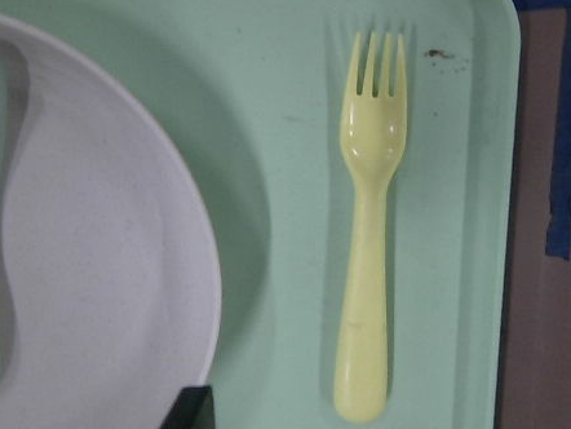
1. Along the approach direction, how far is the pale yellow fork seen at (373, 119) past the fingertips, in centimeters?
about 7.1 cm
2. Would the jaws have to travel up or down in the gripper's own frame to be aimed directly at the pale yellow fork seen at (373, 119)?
up
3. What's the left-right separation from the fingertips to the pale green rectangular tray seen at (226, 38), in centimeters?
5.9 cm to the left
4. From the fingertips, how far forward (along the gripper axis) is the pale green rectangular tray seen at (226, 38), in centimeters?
about 7.7 cm
